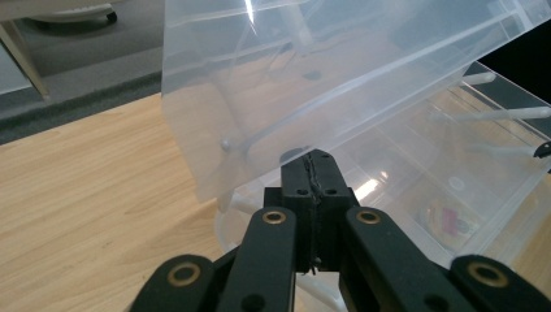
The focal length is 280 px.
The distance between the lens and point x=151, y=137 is 40.7 centimetres.
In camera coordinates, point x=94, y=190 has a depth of 34.6 centimetres.
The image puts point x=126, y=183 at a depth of 35.6 centimetres.
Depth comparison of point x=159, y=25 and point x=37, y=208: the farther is point x=159, y=25.
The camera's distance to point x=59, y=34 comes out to 149.4 centimetres.
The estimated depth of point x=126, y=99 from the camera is 126.1 centimetres.
